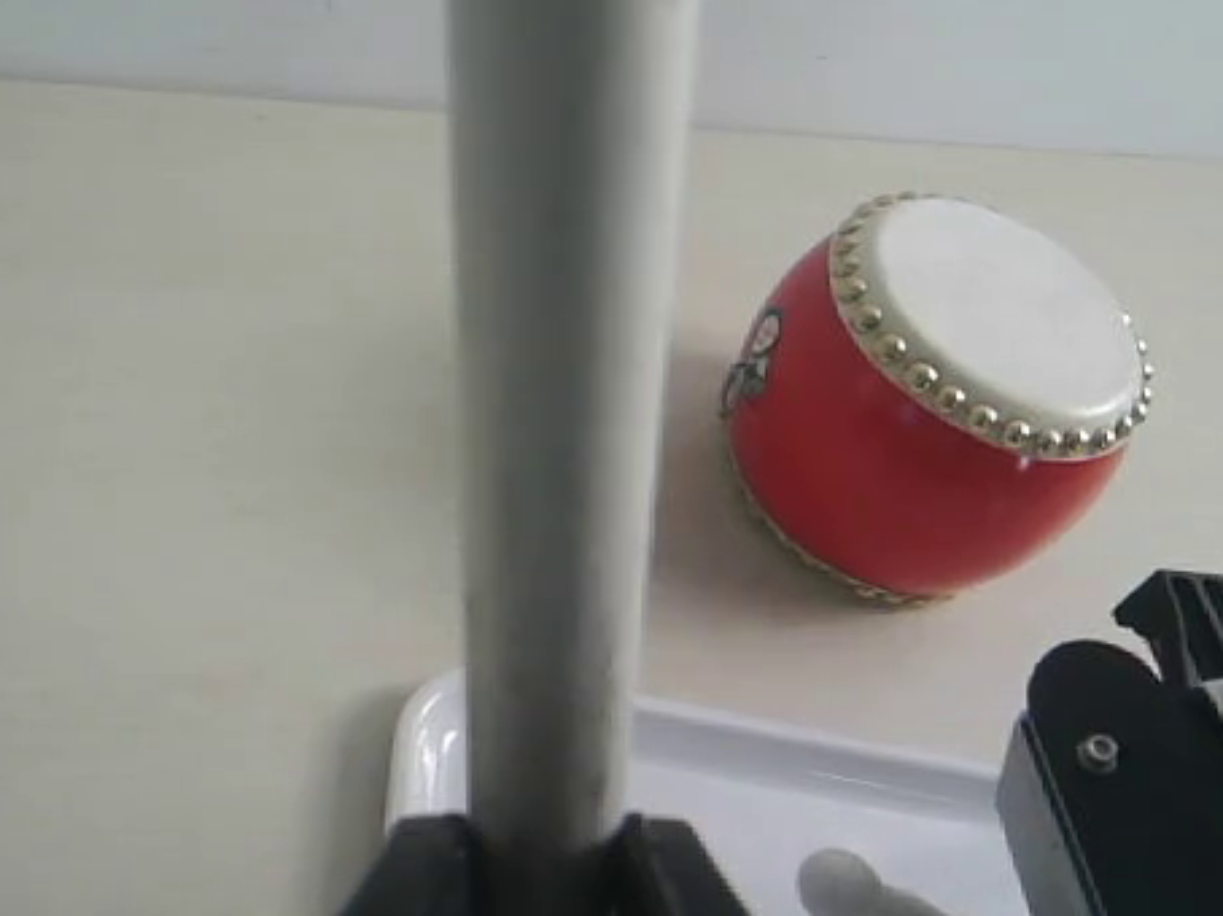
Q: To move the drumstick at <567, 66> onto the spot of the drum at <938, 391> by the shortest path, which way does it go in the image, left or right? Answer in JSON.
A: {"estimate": "right"}
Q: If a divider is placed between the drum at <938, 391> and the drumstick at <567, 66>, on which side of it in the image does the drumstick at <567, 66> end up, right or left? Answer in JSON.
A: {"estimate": "left"}
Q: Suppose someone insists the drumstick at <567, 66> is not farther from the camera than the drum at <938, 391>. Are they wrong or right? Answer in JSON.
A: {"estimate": "right"}
